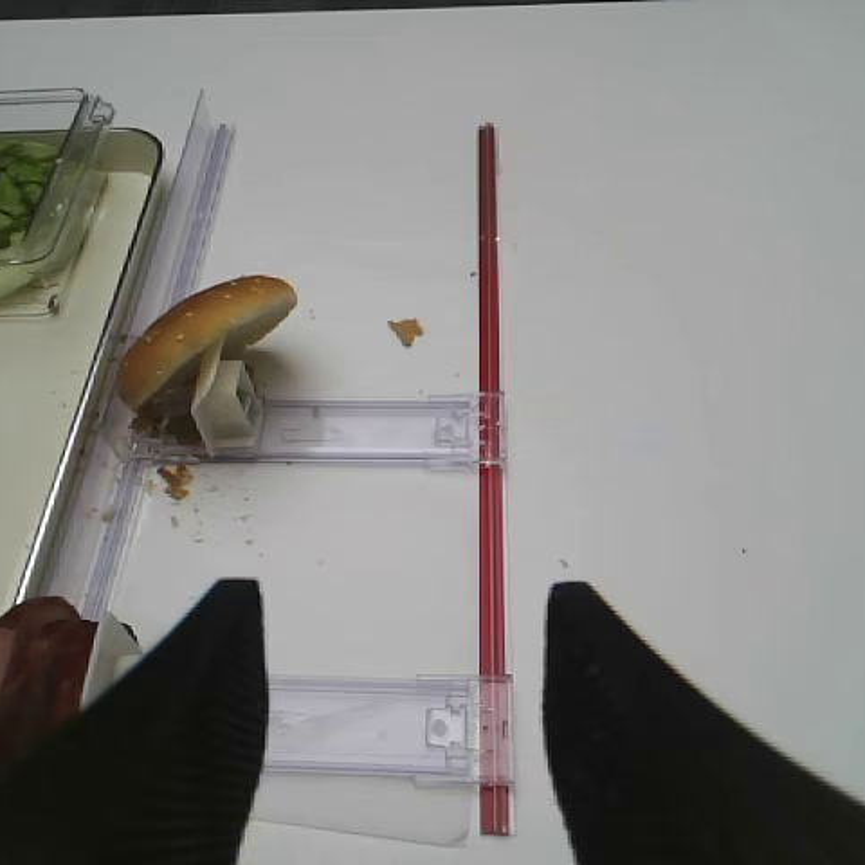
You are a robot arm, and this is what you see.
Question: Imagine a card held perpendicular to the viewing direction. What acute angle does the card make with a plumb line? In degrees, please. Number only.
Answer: 55

